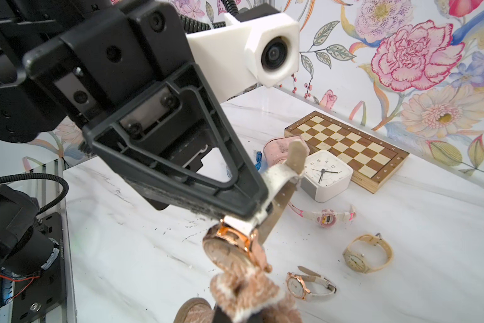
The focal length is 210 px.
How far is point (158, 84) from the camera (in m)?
0.101
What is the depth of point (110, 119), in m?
0.096
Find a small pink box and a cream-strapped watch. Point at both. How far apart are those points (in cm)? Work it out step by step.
Small pink box: pixel (278, 145), depth ≈ 46.2 cm
Cream-strapped watch: pixel (296, 281), depth ≈ 31.2 cm
Difference across the image ≈ 21.1 cm
Depth difference = 46.2 − 31.2 = 15.0 cm
Distance = √(difference across the image² + depth difference²) = √(21.1² + 15.0²) = 25.9 cm
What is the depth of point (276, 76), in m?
0.143
